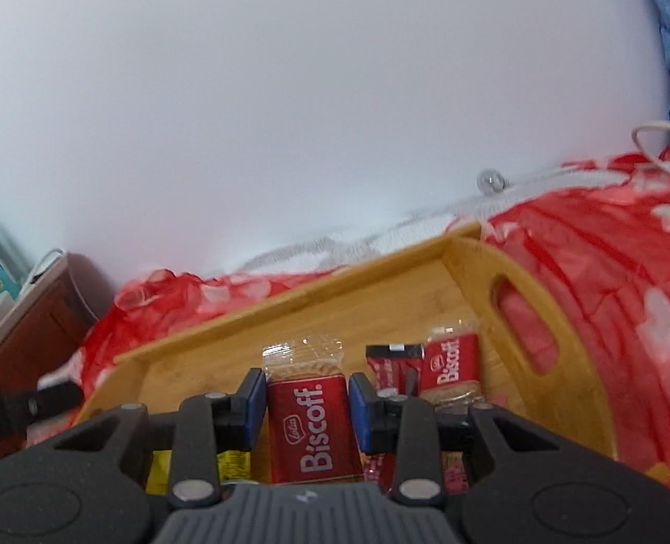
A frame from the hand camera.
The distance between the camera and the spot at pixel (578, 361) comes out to sixteen centimetres.
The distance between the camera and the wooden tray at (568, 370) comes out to sixteen centimetres.
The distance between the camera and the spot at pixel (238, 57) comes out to forty centimetres.
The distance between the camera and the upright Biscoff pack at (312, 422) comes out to twelve centimetres.
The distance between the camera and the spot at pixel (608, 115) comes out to thirty-nine centimetres.
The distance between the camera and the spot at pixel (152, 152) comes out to forty-seven centimetres.
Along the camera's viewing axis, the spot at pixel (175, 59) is forty centimetres out.
